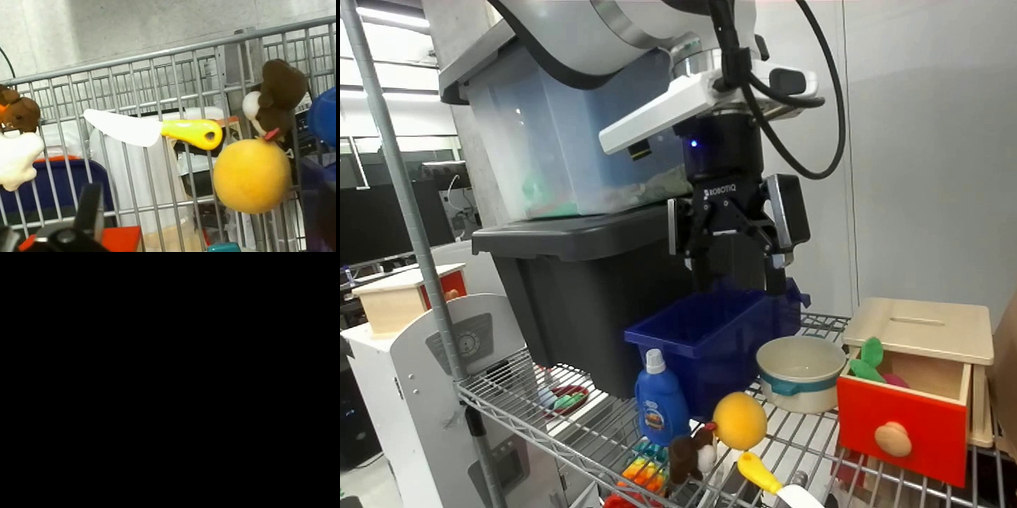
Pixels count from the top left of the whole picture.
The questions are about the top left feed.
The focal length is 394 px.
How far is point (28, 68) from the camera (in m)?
1.095
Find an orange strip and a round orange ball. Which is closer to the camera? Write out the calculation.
Orange strip: pixel (3, 108), depth ≈ 36.1 cm
Round orange ball: pixel (253, 176), depth ≈ 32.0 cm
Comparison: 32.0 < 36.1
Closer to the camera: round orange ball
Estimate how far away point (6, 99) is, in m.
0.358
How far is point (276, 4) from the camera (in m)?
1.015
